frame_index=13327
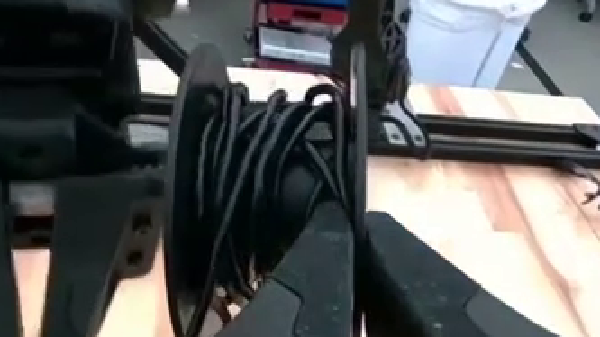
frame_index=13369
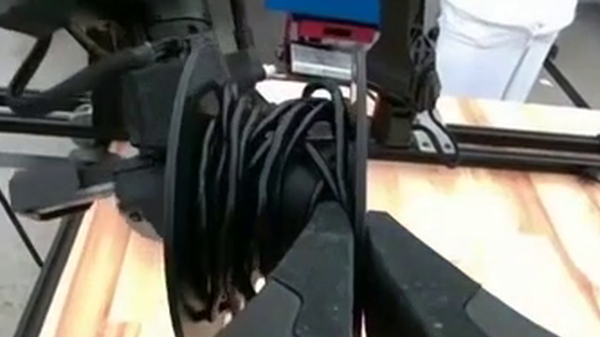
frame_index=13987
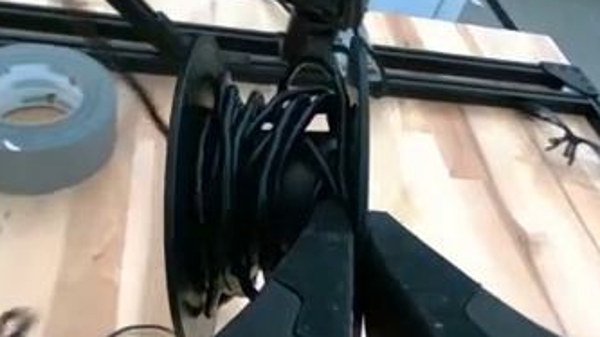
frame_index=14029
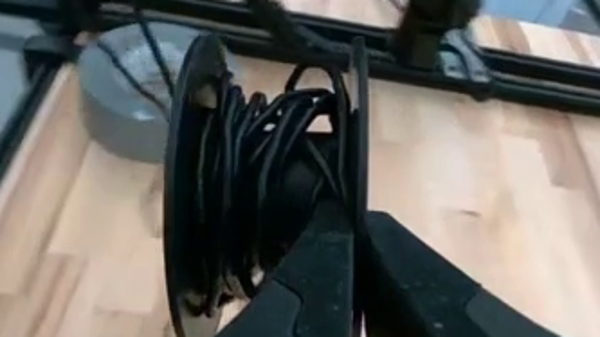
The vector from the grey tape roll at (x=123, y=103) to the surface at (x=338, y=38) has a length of 27.6 cm.
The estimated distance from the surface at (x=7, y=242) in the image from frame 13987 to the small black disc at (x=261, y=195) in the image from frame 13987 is 37.9 cm.
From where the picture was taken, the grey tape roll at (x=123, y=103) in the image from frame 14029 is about 47.2 cm away.
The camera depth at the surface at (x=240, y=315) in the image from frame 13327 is 6.6 cm.
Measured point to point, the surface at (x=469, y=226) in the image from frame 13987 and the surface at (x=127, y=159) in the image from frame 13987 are 31.7 cm apart.
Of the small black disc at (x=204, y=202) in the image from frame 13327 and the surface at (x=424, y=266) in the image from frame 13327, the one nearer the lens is the surface at (x=424, y=266) in the image from frame 13327.
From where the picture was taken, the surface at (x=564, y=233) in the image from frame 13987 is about 56.9 cm away.
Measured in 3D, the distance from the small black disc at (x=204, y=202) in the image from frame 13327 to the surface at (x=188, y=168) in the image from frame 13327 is 0.8 cm.
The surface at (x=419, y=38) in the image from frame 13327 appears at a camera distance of 189.4 cm.
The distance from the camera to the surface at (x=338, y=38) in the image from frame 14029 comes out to 65.3 cm.
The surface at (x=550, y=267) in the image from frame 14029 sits 50.7 cm from the camera.
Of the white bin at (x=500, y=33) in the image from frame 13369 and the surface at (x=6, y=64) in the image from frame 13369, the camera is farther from the surface at (x=6, y=64) in the image from frame 13369.
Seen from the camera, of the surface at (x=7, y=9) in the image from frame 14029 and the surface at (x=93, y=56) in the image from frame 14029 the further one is the surface at (x=7, y=9) in the image from frame 14029.
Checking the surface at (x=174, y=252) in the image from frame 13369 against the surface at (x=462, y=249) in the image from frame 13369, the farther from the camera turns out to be the surface at (x=462, y=249) in the image from frame 13369.
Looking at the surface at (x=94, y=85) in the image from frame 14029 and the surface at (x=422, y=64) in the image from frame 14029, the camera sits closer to the surface at (x=94, y=85) in the image from frame 14029.
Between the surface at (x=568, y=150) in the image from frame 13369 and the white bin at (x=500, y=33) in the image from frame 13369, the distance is 106.4 cm.
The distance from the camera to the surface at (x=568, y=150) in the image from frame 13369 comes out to 82.6 cm.
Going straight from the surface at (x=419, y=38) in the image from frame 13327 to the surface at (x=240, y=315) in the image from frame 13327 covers 192.2 cm.
